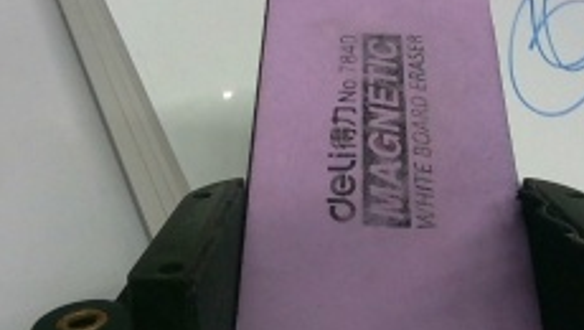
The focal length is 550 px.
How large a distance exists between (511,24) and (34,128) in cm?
21.5

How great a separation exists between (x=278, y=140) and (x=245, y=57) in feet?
0.45

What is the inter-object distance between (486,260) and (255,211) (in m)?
0.04

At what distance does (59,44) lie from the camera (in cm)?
23.1

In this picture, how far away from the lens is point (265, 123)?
0.10 metres

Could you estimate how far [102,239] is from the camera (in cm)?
18.0

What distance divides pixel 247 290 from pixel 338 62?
47 mm

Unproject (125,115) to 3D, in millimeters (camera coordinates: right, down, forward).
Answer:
(-58, -17, 201)

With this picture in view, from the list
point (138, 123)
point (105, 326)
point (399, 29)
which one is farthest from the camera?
point (138, 123)

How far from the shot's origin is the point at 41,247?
17.6 centimetres

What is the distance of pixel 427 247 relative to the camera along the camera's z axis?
88 millimetres

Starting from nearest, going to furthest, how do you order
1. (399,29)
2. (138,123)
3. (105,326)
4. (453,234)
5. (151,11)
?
(105,326) < (453,234) < (399,29) < (138,123) < (151,11)

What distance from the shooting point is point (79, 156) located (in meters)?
0.20

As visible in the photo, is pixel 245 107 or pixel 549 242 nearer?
pixel 549 242

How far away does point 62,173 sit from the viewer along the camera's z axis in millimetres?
194

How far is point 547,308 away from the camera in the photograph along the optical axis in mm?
82

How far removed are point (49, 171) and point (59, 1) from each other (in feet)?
0.27

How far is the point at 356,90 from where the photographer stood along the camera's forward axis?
4.05 inches

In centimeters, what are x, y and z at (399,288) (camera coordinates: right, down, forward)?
(1.7, 2.0, 8.5)

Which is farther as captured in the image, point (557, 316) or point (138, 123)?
point (138, 123)

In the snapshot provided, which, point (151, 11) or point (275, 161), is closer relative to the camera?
point (275, 161)

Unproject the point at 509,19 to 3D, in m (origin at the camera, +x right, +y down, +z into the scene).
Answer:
(0.106, -0.071, 0.268)

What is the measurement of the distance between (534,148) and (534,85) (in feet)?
0.13
